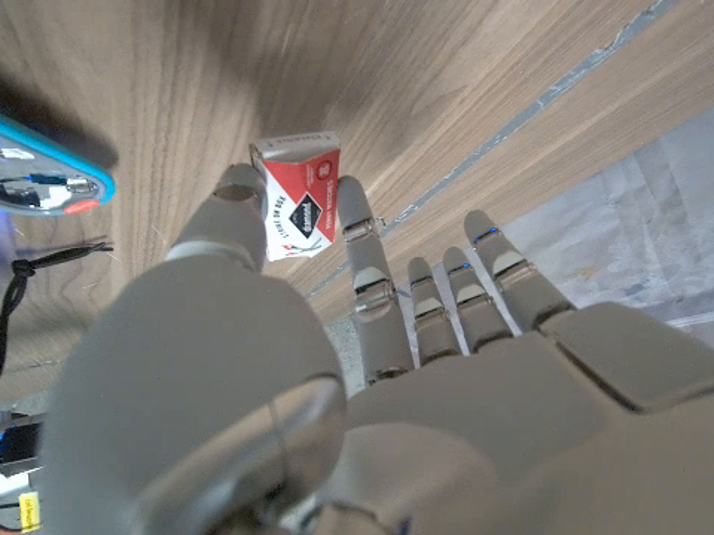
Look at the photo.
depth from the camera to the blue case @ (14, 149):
141 millimeters
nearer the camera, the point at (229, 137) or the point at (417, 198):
the point at (229, 137)
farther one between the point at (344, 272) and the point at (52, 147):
the point at (344, 272)
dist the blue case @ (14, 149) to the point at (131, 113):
43 millimeters
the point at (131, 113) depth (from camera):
166 millimeters
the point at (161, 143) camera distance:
188 millimeters
